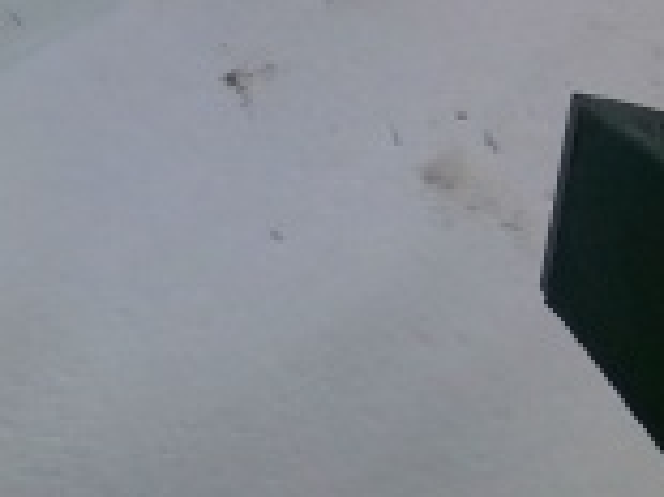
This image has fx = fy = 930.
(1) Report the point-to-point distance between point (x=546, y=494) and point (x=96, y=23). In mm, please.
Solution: roughly 142 millimetres
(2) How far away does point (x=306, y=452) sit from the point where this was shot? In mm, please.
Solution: roughly 168 millimetres
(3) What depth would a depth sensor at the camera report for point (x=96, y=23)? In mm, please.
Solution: roughly 220 millimetres
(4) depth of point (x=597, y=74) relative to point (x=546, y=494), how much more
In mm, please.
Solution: roughly 59 millimetres
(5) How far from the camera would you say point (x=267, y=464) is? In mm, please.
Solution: roughly 166 millimetres
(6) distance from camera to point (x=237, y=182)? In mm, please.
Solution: roughly 198 millimetres
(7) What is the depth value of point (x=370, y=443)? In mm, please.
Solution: roughly 171 millimetres
